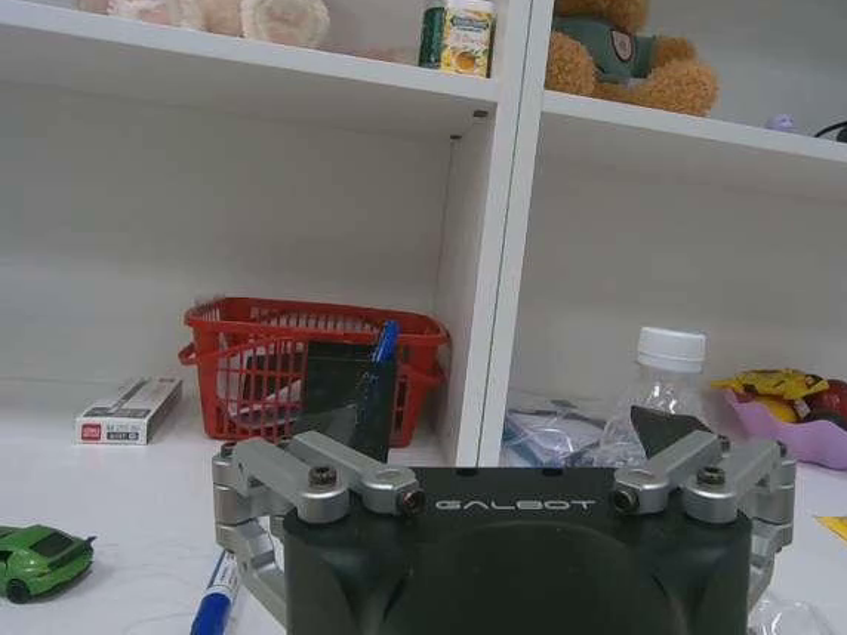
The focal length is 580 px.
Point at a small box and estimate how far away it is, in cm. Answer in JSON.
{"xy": [129, 410], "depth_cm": 52.3}
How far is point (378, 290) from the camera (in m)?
0.70
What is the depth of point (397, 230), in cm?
70.3
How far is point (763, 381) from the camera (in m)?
0.71
